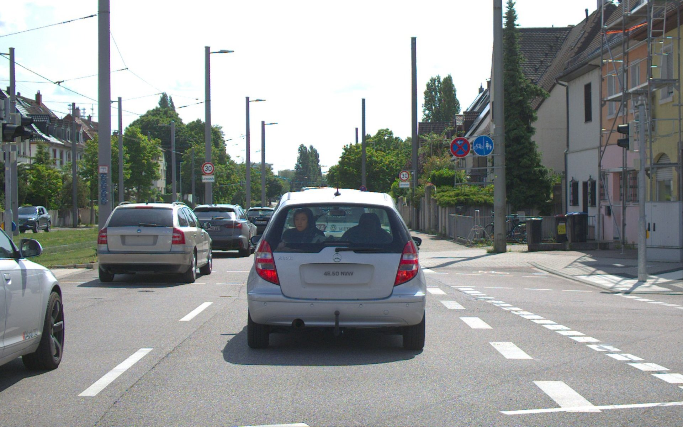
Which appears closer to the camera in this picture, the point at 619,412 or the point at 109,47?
the point at 619,412

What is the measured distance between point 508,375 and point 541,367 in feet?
1.94

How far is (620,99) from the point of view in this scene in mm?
34468

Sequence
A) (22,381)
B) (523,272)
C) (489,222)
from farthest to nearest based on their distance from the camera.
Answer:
(489,222), (523,272), (22,381)

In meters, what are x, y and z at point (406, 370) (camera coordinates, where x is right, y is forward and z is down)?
(0.57, 10.37, 1.36)

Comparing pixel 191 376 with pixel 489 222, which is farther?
pixel 489 222

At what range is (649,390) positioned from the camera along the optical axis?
9.45 metres

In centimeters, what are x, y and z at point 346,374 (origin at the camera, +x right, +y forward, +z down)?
(6, 1011, 136)

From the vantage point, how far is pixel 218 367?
1049cm

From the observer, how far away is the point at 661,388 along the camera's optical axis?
9557 mm

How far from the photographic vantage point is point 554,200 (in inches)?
1983

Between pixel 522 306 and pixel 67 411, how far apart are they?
10251 mm

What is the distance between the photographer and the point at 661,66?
3466cm

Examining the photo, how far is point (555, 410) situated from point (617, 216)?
3264cm

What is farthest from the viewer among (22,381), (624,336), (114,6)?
(114,6)

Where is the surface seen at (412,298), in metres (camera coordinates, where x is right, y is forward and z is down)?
(0.67, 11.11, 0.81)

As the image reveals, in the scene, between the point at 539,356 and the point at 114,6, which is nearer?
the point at 539,356

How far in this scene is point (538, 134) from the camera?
49581 millimetres

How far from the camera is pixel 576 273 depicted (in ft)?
86.9

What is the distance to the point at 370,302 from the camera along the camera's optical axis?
436 inches

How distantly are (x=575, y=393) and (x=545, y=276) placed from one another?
1653 cm

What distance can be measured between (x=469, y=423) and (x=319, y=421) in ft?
3.23

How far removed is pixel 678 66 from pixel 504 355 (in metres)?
23.8
